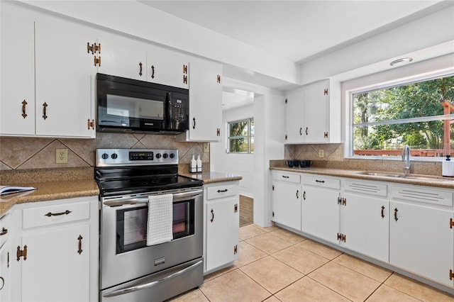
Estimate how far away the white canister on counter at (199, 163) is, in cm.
257.2
